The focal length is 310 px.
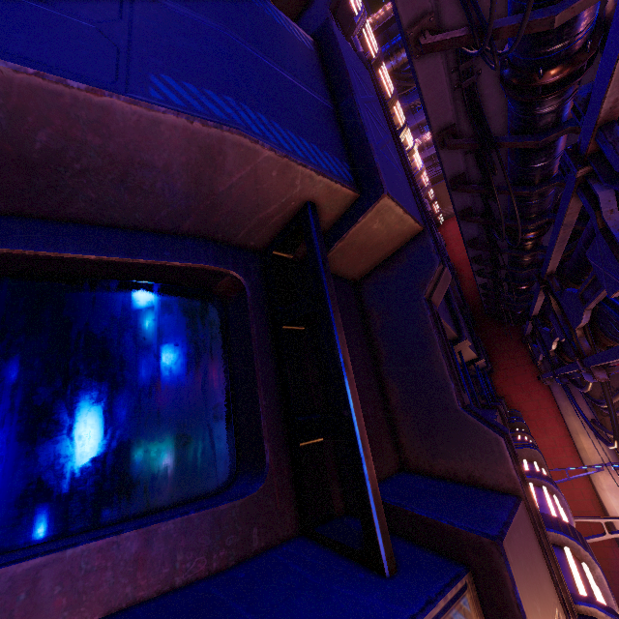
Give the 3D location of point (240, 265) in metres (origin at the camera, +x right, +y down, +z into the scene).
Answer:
(-0.37, -0.24, 1.66)

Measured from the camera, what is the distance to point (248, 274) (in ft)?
5.47

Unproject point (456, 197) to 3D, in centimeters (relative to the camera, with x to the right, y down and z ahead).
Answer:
(358, -271, 752)

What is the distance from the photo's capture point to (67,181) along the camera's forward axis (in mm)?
1182

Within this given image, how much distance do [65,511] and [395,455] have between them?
152cm

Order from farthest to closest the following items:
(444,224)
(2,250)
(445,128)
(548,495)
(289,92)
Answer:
(444,224) → (445,128) → (548,495) → (289,92) → (2,250)

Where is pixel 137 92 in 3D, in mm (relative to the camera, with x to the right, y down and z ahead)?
(-592, -749, 1067)

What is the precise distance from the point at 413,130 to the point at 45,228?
4038cm

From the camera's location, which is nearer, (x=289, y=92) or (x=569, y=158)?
(x=289, y=92)

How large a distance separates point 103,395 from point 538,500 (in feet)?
14.7

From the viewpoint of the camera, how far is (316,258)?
1.50m

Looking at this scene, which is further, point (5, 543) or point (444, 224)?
point (444, 224)

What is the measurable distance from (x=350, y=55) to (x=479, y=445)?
8.47ft

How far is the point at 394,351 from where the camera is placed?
76.3 inches

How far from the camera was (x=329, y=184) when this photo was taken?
5.13 ft

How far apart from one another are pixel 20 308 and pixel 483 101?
22.0ft

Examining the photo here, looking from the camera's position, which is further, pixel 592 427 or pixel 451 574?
pixel 592 427

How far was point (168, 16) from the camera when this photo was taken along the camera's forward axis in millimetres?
1295

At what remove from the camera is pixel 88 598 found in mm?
923

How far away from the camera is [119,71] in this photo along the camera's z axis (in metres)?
1.07

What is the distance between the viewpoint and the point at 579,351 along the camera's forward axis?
23.0 feet

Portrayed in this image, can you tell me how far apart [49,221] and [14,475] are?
96 centimetres

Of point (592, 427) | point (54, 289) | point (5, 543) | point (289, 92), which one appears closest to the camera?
point (5, 543)
